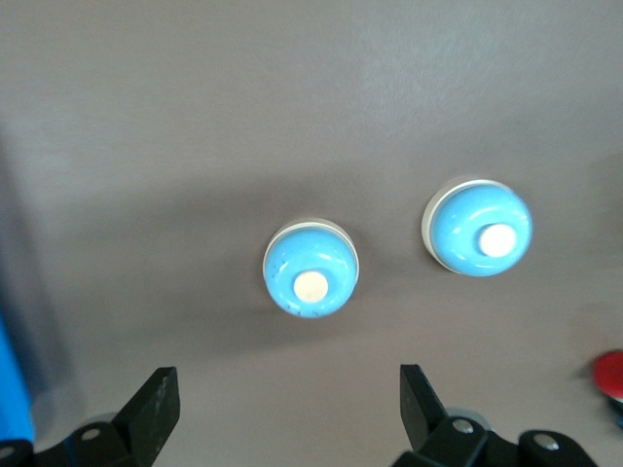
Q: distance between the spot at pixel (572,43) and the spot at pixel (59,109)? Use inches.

12.5

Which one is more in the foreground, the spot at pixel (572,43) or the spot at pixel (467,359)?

spot at pixel (572,43)

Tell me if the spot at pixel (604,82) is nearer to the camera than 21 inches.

Yes.

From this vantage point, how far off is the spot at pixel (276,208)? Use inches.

9.9

